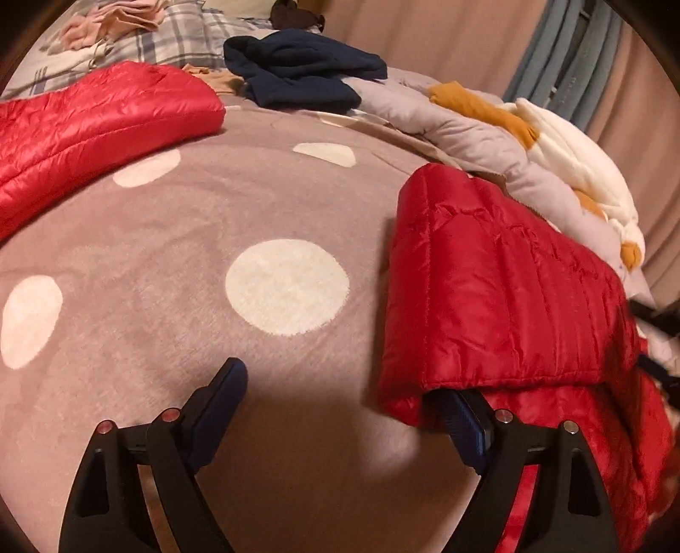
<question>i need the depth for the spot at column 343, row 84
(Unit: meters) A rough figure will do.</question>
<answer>0.39 metres.</answer>
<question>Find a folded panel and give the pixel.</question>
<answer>column 501, row 297</answer>
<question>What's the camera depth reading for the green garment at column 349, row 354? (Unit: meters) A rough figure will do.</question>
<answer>There isn't a green garment in this view.</answer>
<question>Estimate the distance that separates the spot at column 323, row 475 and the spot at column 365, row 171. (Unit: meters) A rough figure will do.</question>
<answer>0.26 metres.</answer>
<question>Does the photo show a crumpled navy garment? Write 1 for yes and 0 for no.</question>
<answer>1</answer>
